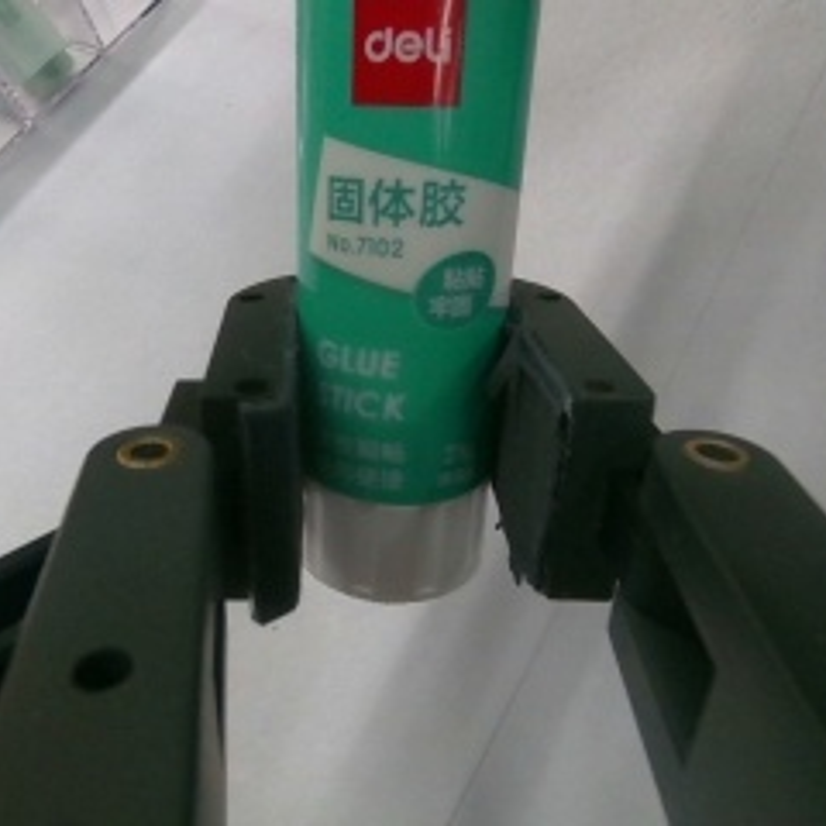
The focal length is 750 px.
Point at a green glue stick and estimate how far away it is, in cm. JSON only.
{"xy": [414, 63], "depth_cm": 8.2}
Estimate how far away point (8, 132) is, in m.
0.259
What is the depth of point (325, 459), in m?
0.105
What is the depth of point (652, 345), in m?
0.173
